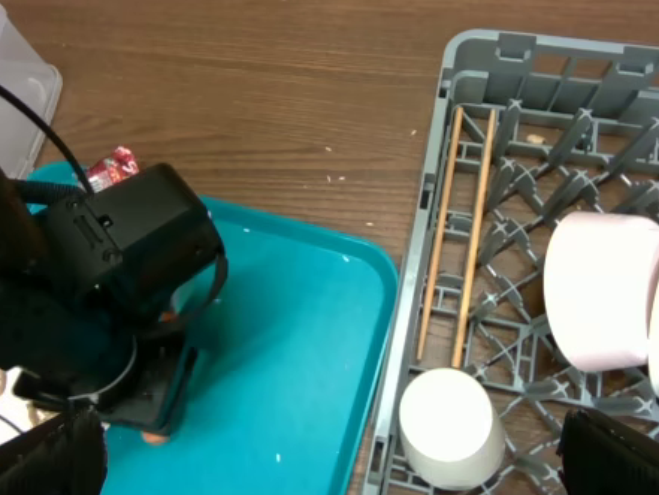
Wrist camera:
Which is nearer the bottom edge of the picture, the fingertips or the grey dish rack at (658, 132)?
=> the fingertips
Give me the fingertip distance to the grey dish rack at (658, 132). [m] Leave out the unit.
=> 0.387
